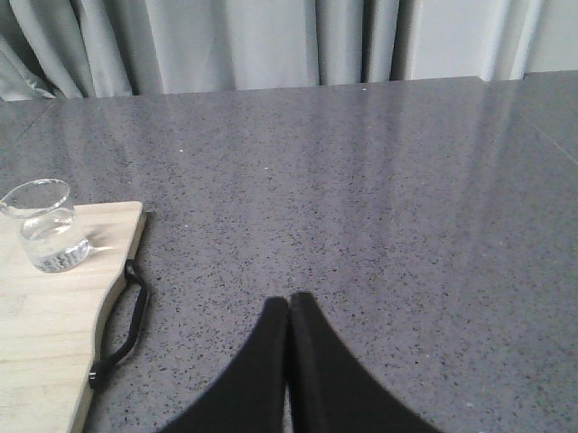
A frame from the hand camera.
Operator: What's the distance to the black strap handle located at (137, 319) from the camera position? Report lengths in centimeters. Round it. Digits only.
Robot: 33
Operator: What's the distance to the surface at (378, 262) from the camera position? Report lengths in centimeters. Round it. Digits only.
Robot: 38
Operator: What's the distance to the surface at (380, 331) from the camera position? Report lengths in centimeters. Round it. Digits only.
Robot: 32
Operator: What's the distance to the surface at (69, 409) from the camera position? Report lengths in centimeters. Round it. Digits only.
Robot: 26
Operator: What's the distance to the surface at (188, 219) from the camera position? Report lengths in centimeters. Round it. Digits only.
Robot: 44
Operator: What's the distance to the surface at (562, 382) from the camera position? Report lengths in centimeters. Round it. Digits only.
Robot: 29
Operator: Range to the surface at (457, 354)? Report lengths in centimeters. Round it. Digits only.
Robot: 31
